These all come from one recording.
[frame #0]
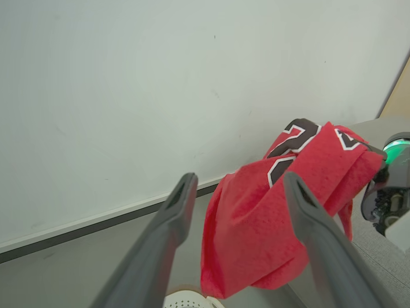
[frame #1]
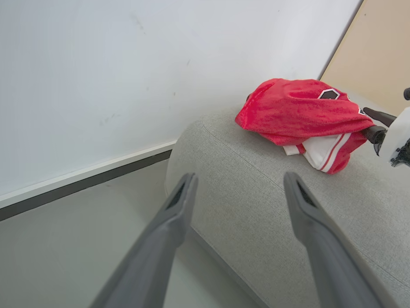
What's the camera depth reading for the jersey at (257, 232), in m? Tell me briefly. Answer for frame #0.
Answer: The jersey at (257, 232) lies at roughly 0.196 m from the camera.
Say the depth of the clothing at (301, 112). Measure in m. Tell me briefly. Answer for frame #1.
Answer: From the lens, the clothing at (301, 112) is about 0.330 m away.
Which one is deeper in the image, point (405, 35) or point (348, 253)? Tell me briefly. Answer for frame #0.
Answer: Of point (348, 253) and point (405, 35), the one with the larger depth is point (405, 35).
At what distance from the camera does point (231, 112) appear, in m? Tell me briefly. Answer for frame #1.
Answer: The camera sees point (231, 112) at a depth of 0.486 m.
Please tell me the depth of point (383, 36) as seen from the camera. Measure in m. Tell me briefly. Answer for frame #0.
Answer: Point (383, 36) appears at a camera distance of 0.986 m.
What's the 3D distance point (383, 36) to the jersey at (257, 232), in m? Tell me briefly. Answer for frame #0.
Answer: distance from point (383, 36) to the jersey at (257, 232) is roughly 1.364 m
